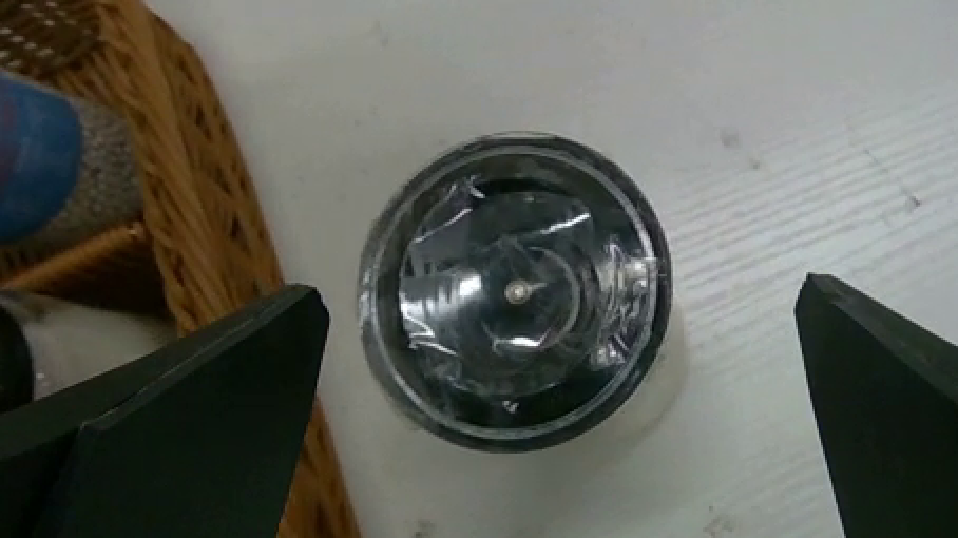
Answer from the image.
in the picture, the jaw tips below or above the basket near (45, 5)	below
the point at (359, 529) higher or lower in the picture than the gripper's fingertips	lower
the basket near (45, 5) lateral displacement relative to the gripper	left: 19.7 centimeters
